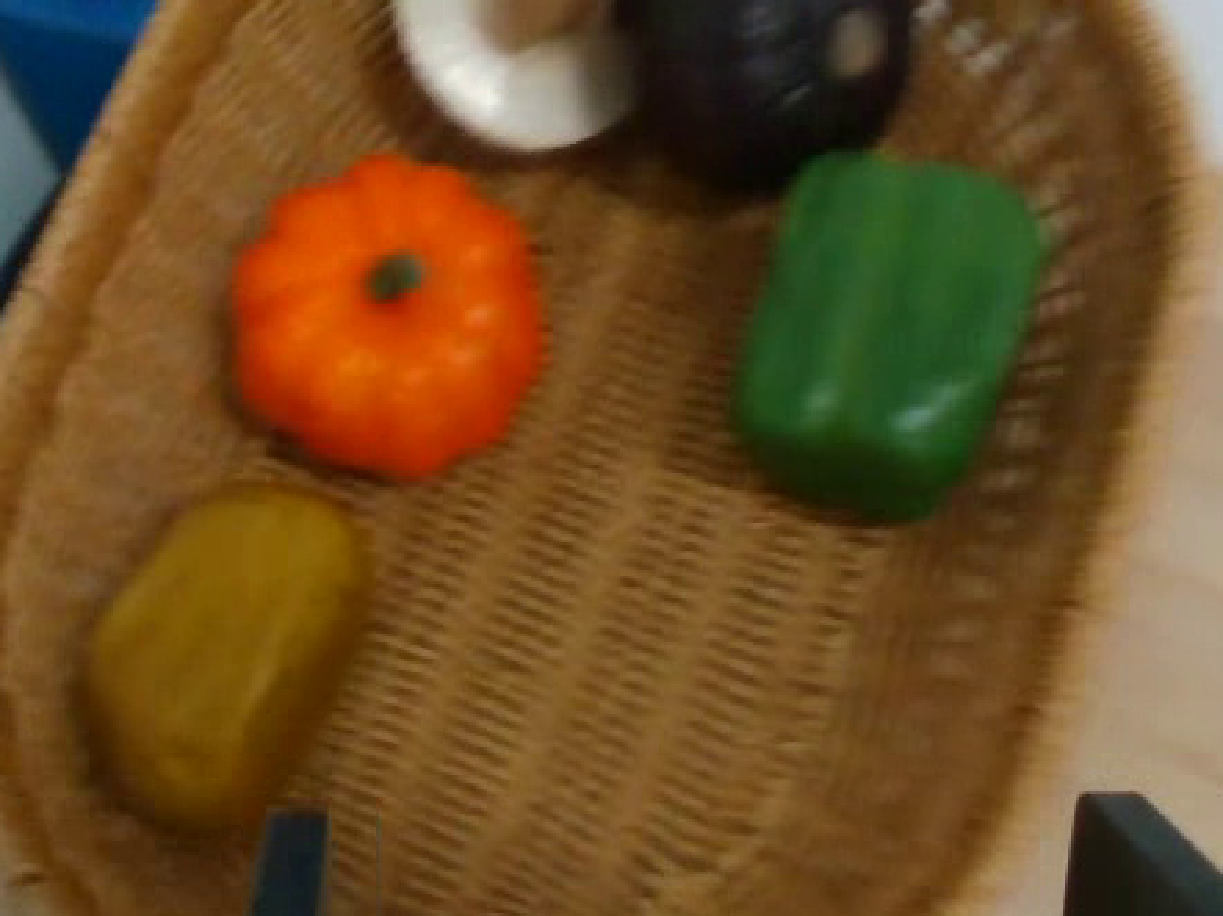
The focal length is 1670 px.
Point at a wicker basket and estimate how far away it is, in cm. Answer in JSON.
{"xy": [670, 762], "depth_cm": 43.1}
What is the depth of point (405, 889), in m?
0.430
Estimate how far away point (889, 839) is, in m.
0.398
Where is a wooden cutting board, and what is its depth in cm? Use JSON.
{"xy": [1191, 707], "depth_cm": 42.7}
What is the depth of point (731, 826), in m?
0.424
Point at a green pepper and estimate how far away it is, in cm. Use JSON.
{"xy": [892, 319], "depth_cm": 39.1}
